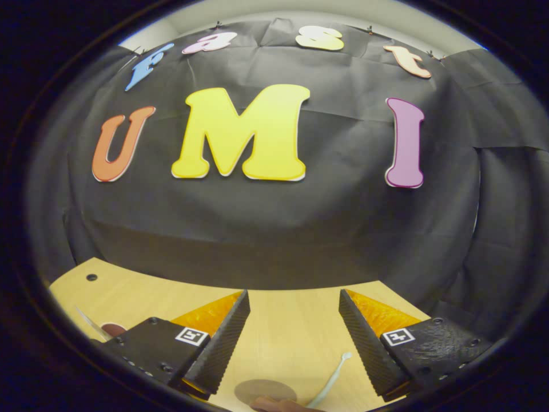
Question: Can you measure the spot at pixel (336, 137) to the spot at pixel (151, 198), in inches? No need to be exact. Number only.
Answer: 22

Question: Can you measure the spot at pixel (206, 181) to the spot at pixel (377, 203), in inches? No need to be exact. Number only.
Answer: 18

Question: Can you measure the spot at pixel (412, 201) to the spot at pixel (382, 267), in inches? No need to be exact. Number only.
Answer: 10

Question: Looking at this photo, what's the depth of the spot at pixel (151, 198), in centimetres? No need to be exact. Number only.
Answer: 45

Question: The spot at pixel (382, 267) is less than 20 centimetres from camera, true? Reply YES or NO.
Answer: NO.

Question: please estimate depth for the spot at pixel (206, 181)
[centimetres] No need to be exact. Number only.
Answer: 45

